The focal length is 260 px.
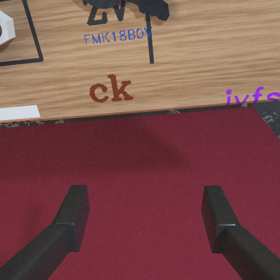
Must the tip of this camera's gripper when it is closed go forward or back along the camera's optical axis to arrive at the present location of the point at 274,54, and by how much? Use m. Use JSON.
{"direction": "back", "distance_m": 0.028}

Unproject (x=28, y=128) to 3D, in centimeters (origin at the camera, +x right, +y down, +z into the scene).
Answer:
(-39.0, -4.2, 92.1)

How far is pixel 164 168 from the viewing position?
628mm

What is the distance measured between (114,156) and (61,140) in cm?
21.2

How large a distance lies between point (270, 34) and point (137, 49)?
5.8cm

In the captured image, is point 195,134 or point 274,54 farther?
point 195,134

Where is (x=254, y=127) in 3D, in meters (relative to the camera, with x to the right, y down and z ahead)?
(0.324, -0.035, 0.748)

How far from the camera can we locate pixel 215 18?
111mm

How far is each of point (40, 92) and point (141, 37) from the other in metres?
0.057

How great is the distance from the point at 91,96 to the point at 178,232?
39.2 cm

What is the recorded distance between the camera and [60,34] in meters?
0.117

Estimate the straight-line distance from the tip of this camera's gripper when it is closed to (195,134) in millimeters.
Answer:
629

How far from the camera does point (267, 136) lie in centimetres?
69.8

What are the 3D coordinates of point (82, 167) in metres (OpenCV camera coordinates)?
(-0.149, 0.071, 0.672)

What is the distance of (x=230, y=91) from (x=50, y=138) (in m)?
0.776

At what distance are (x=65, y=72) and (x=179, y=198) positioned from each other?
1.487ft

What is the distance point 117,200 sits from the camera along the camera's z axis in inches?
21.74

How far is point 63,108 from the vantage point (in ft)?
0.443

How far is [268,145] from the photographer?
66.3 centimetres

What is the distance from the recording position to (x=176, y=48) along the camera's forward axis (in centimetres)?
11.7

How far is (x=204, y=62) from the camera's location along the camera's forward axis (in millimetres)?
120
